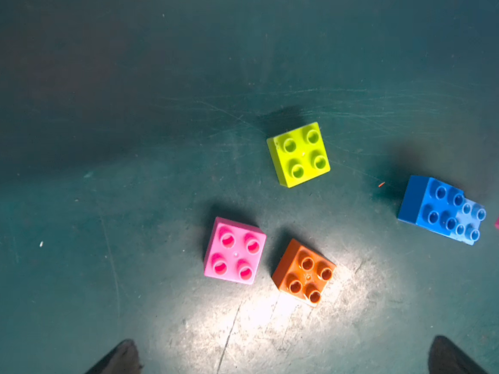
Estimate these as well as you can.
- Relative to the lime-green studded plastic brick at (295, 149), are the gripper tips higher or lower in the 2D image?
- In the 2D image, the gripper tips appear lower than the lime-green studded plastic brick at (295, 149).
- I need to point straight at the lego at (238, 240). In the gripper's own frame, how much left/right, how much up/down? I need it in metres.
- Shift 0.029 m left and 0.031 m down.
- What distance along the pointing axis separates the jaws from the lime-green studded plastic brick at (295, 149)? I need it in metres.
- 0.102 m.
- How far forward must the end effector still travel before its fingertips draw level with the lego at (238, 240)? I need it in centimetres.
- About 7.7 cm along the axis.
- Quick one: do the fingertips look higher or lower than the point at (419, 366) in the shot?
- In the shot, the fingertips appear higher than the point at (419, 366).
